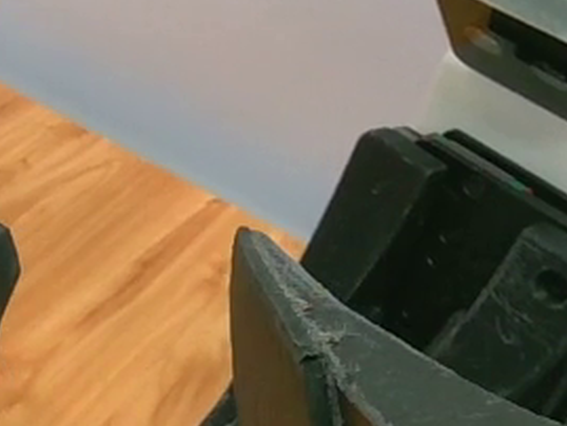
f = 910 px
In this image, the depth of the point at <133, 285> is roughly 0.788 metres.
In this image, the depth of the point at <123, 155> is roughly 0.948 metres.
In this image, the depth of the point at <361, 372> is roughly 0.097 metres.
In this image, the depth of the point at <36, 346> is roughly 0.693 metres.
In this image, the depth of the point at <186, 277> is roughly 0.822 metres.
